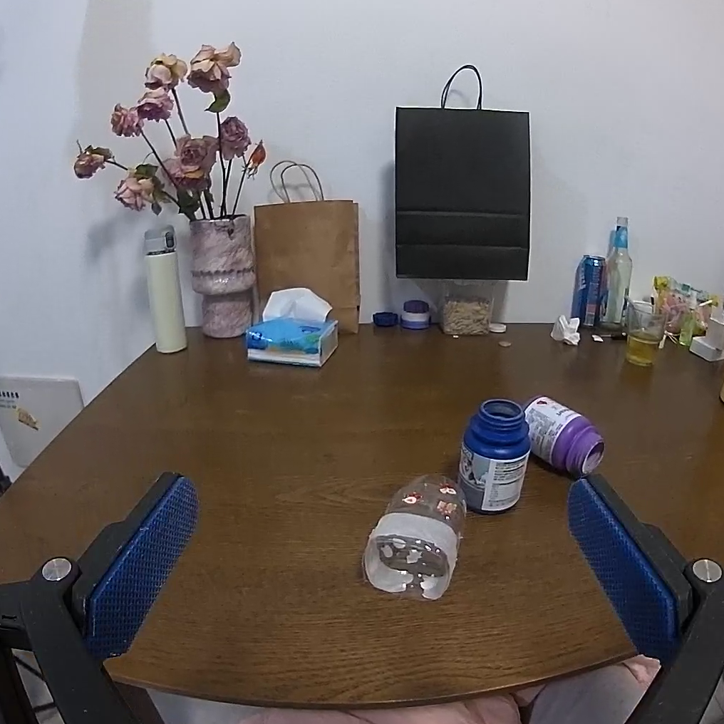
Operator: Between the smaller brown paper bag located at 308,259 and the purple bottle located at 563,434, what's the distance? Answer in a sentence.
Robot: The smaller brown paper bag located at 308,259 and the purple bottle located at 563,434 are 595 mm apart.
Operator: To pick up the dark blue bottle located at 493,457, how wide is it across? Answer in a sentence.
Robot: Width-wise, the dark blue bottle located at 493,457 comes in at 60 mm.
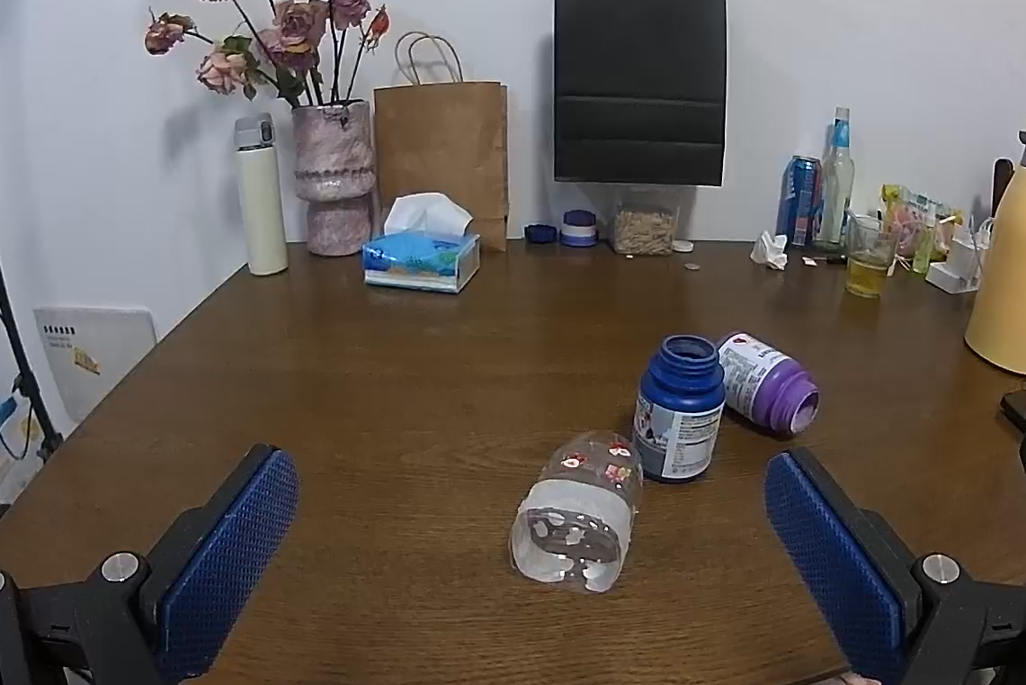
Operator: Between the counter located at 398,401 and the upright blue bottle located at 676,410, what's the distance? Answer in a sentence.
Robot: The counter and the upright blue bottle located at 676,410 are 248 mm apart.
